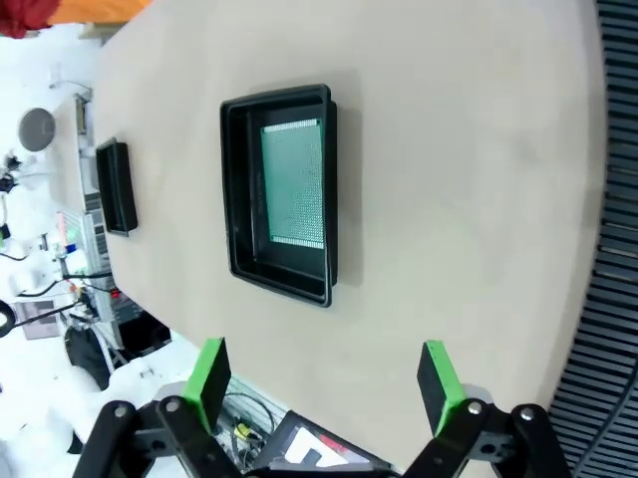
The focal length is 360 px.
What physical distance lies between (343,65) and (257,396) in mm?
712

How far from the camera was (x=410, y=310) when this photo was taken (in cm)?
29.1

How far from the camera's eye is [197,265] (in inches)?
19.76

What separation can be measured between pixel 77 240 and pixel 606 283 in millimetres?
2102

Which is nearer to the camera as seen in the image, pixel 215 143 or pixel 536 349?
pixel 536 349

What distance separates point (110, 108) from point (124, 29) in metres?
0.171

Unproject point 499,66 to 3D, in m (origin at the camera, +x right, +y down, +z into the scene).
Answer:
(0.121, -0.122, 0.195)

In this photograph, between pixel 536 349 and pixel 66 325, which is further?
pixel 66 325

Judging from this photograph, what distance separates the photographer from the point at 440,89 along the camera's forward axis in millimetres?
228

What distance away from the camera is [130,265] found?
0.713m

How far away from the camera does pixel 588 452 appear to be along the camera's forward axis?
182 millimetres

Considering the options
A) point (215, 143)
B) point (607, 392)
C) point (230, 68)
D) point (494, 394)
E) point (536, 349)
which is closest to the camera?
point (607, 392)

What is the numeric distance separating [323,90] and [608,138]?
20.4 centimetres

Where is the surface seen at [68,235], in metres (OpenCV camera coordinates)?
(-1.544, -0.078, 1.822)

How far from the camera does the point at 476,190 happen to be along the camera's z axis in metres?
0.231

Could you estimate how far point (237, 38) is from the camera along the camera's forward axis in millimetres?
339

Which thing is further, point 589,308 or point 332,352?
point 332,352

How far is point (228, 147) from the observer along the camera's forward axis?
349 mm

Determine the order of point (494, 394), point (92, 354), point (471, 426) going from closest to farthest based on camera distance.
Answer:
point (471, 426), point (494, 394), point (92, 354)

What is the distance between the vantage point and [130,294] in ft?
2.499

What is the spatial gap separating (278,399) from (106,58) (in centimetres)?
75.6

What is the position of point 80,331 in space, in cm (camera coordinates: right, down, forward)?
(-133.6, 46.6, 165.0)

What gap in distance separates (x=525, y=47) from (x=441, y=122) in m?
0.085
